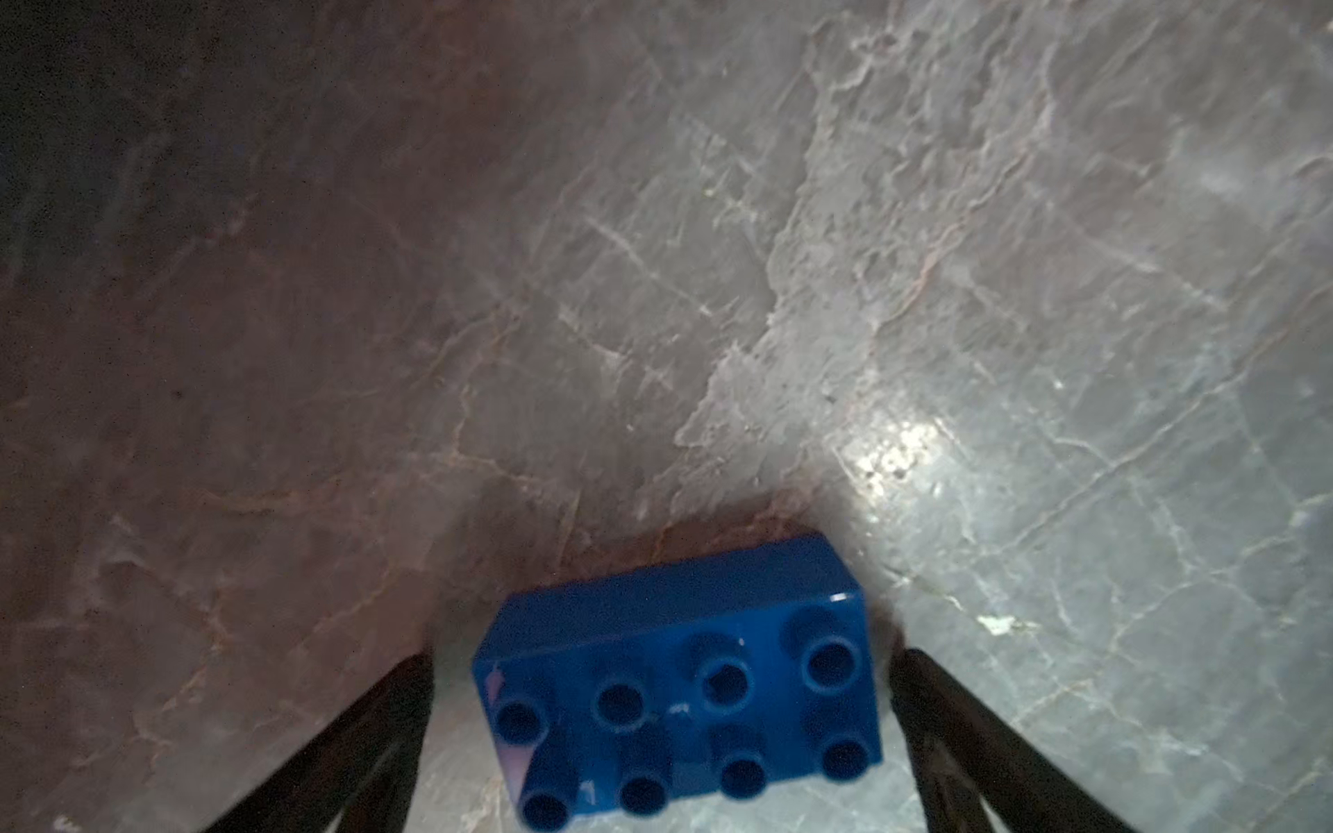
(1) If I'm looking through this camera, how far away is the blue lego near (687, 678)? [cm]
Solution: It's roughly 7.4 cm from the lens.
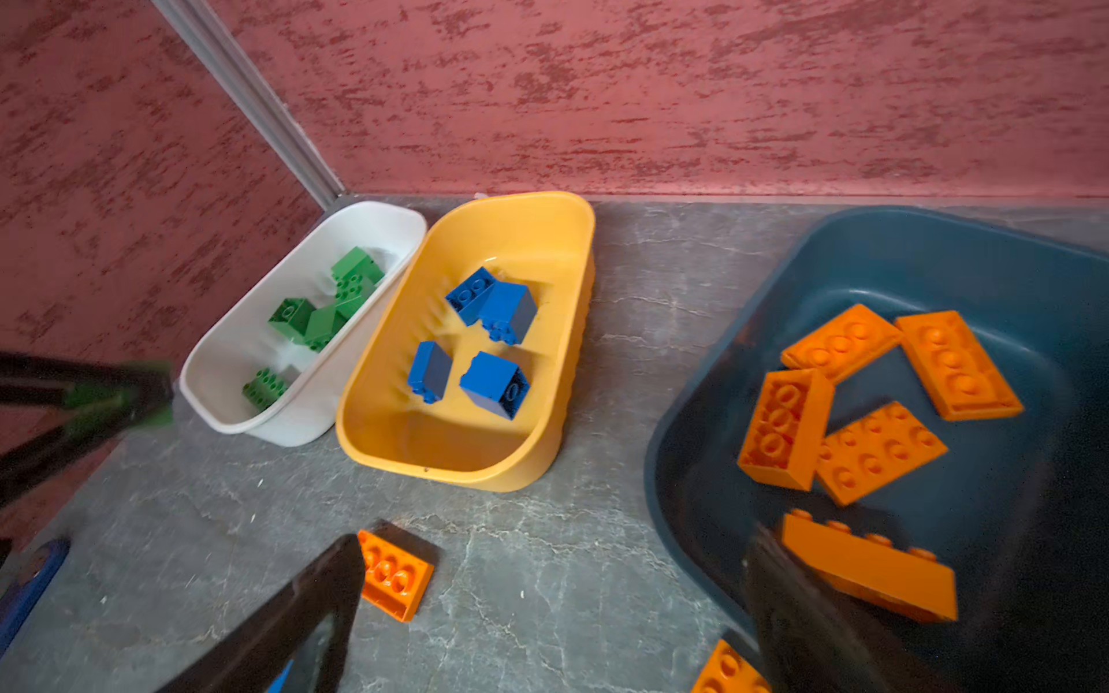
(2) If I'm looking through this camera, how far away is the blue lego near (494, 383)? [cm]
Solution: It's roughly 29.1 cm from the lens.
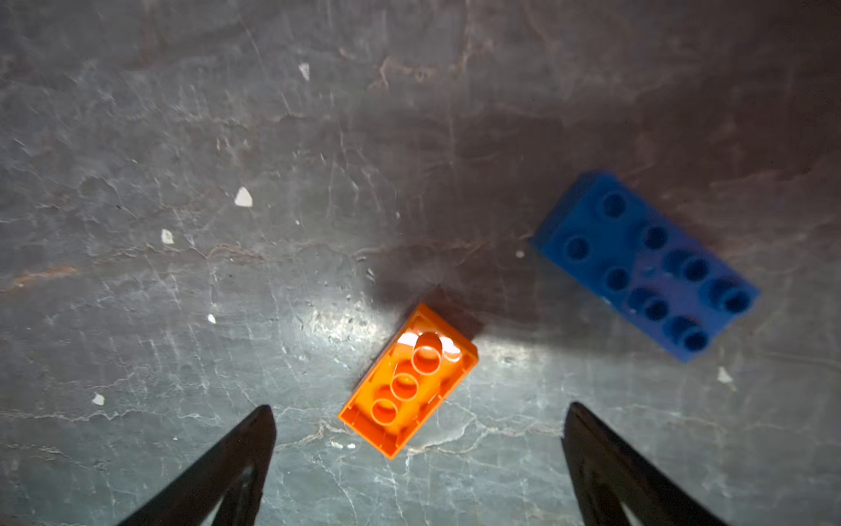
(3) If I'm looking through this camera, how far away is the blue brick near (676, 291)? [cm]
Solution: It's roughly 9.9 cm from the lens.
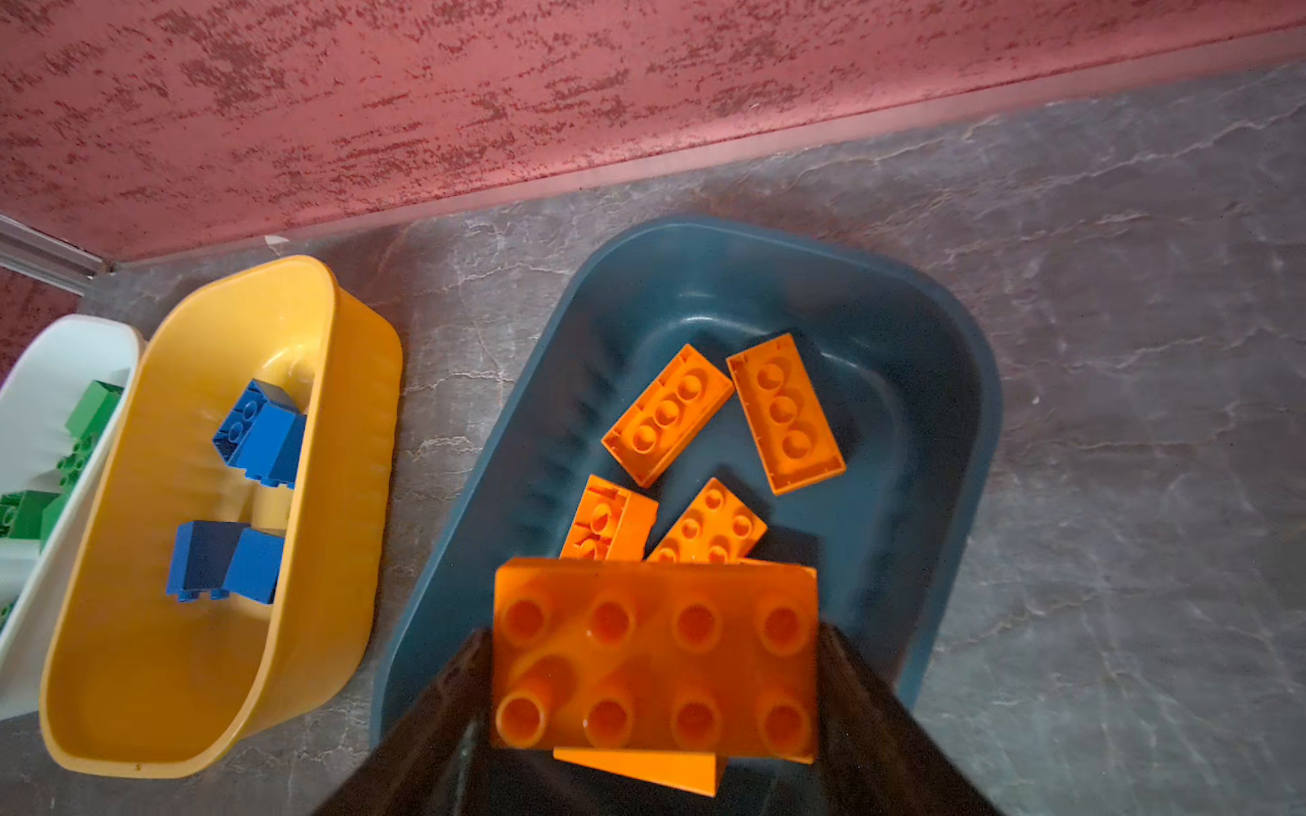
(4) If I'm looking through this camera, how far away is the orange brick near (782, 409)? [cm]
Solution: It's roughly 20.9 cm from the lens.
